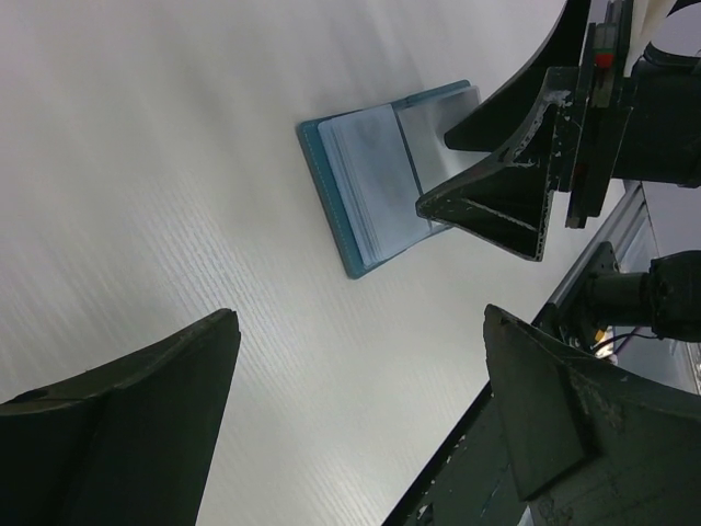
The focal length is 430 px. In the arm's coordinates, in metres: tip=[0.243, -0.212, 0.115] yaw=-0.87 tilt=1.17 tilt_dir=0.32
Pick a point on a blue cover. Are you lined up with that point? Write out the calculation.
Blue cover: pixel (308, 130)
Going straight down, the gripper lands at: (234, 323)
Error right in the image ~ 0.037 m
Error up in the image ~ 0.117 m
Image right, in the arm's axes = (cos(yaw), sin(yaw)) = (cos(-0.87), sin(-0.87)) = (0.645, -0.764)
Image up, in the arm's axes = (-sin(yaw), cos(yaw)) = (0.764, 0.645)
Move = error right * image right + error up * image up = 0.037 * (0.645, -0.764) + 0.117 * (0.764, 0.645) = (0.113, 0.047) m
Goal = tip + move = (0.243, -0.212) + (0.113, 0.047) = (0.356, -0.165) m
Length of the move = sqrt(0.113**2 + 0.047**2) = 0.122 m
Lined up (within 0.02 m)? 0.122 >= 0.02, so no
